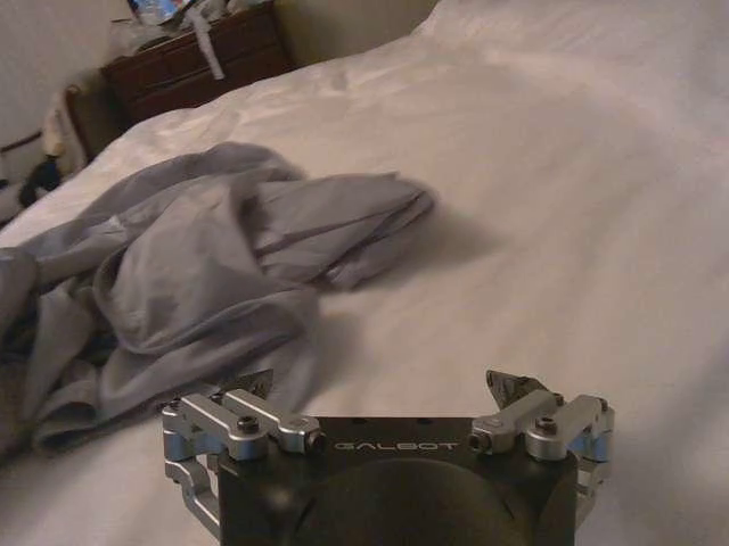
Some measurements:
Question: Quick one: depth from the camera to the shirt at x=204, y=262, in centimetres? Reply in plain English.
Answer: The distance from the camera to the shirt at x=204, y=262 is 34.3 cm.

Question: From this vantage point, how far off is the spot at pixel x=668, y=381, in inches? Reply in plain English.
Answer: From the viewpoint of this photo, the spot at pixel x=668, y=381 is 7.9 in away.

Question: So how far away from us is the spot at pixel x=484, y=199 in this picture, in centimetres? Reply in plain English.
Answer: Looking through the camera, the spot at pixel x=484, y=199 is about 38.0 cm away.

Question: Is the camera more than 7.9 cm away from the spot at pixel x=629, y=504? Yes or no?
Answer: Yes

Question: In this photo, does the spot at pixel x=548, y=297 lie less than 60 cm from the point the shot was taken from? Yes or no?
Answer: Yes

